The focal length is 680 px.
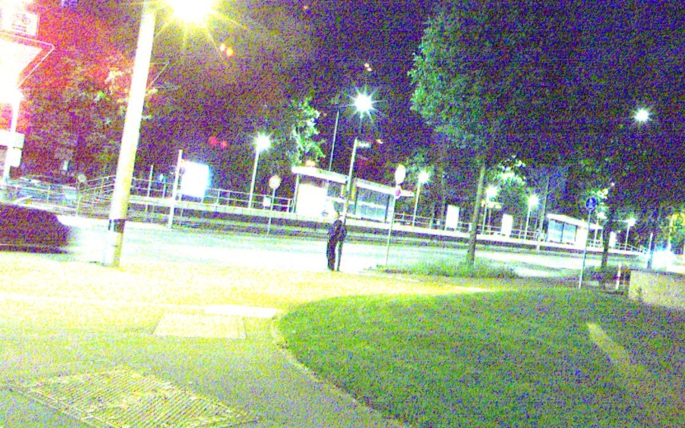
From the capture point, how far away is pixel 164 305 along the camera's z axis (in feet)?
32.1

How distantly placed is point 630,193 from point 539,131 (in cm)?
1674

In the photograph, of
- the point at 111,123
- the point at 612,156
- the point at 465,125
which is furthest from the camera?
the point at 111,123

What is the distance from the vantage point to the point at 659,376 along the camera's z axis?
5364 mm

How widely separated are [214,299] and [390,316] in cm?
308

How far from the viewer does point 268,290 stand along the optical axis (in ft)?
40.8

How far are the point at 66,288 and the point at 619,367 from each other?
8.00 metres

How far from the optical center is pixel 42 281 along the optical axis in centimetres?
1120

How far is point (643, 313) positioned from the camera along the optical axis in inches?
274

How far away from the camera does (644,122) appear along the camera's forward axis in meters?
34.4

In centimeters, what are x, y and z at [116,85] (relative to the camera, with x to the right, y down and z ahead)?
(-1473, -823, 4871)

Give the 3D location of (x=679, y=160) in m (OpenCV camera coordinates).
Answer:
(17.13, -2.67, 32.22)

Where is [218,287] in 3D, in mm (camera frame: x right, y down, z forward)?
(-2085, 1239, 12308)

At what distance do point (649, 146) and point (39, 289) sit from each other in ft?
99.0

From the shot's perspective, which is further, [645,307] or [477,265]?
[477,265]

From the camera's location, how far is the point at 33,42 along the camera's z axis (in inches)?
390

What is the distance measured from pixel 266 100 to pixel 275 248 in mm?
32358

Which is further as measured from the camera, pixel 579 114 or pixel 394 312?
pixel 579 114

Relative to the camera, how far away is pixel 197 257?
20.2 meters

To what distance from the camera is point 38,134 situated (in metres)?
53.8

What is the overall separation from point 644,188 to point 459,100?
54.2 ft

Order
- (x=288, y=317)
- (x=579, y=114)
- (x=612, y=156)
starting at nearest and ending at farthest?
(x=288, y=317) < (x=579, y=114) < (x=612, y=156)

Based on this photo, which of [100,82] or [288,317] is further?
[100,82]
